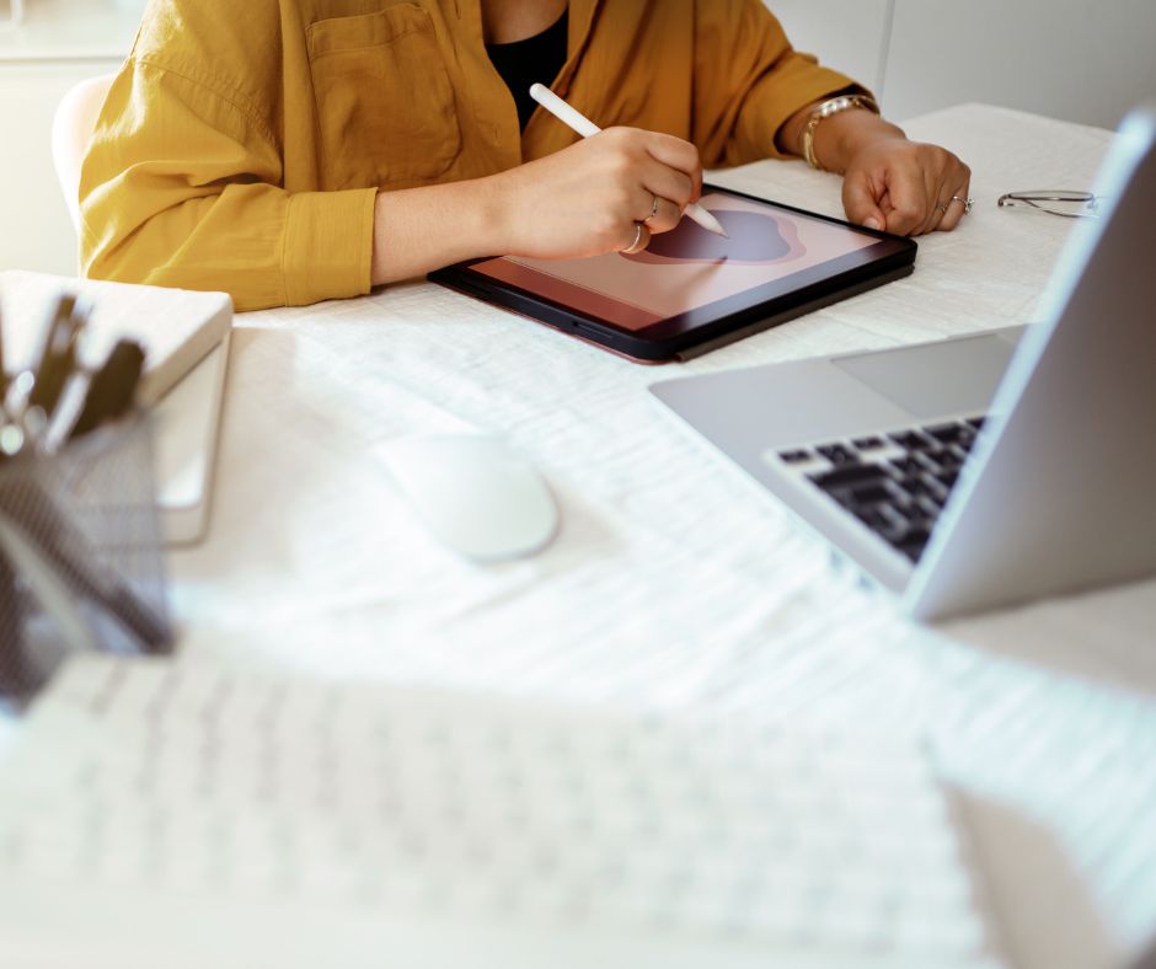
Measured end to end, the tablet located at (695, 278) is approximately 28.0 cm.
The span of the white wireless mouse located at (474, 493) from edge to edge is 5.2 cm.
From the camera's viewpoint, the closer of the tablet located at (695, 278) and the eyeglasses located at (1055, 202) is the tablet.
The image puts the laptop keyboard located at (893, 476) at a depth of 70.1 cm.
